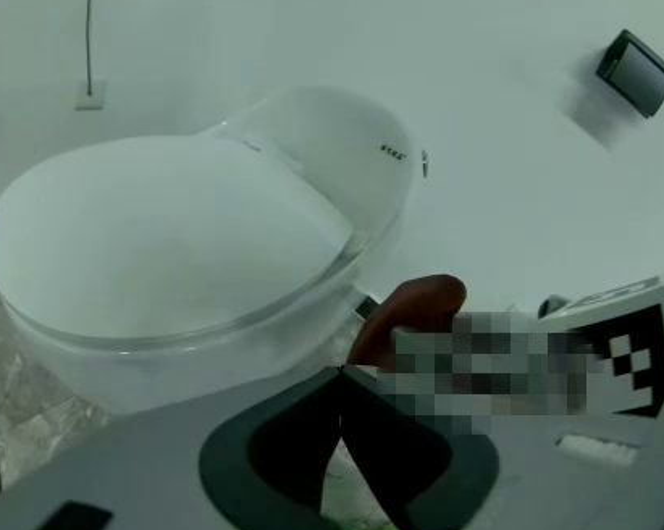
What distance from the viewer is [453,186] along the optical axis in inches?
22.86

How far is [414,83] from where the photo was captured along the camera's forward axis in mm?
534

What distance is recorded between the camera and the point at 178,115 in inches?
26.37

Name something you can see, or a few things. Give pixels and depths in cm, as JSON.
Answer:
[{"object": "cloth", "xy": [417, 301], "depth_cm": 20.3}, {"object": "toilet", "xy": [168, 249], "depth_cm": 20.3}]

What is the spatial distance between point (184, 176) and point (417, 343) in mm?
314

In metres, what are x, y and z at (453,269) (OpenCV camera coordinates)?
(0.346, 0.016, 0.653)

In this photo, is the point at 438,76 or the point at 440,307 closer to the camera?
the point at 440,307

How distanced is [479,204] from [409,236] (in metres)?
0.216

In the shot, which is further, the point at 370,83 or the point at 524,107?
the point at 370,83

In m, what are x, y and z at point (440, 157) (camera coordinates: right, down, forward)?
(0.287, -0.283, 0.573)

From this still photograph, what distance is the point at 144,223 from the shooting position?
20.5cm

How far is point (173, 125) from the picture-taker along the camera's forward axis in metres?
0.680

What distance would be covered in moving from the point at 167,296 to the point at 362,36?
2.712 ft

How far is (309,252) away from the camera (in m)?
0.283

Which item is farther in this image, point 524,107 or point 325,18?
point 325,18

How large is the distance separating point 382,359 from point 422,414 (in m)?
0.153

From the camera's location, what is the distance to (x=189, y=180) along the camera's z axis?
10.62 inches

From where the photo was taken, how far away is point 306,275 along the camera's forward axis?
0.857 feet
